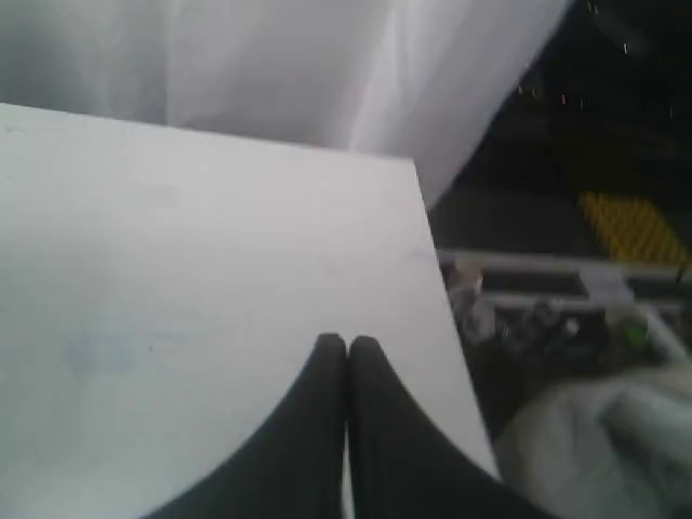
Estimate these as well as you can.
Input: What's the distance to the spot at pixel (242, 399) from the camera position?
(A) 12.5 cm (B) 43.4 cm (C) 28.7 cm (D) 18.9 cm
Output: B
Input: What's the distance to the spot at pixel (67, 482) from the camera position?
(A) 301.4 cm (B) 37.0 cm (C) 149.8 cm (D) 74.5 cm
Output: B
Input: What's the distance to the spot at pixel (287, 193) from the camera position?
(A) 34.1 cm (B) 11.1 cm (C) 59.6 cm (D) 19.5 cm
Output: C
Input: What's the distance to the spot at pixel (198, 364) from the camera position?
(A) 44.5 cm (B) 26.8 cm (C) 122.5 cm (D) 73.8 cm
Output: A
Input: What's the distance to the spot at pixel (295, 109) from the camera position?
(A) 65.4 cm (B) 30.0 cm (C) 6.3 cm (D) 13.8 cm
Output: A
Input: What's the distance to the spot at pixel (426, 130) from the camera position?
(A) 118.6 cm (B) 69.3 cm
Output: B
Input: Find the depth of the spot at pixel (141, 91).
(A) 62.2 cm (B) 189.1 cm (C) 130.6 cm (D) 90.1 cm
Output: A
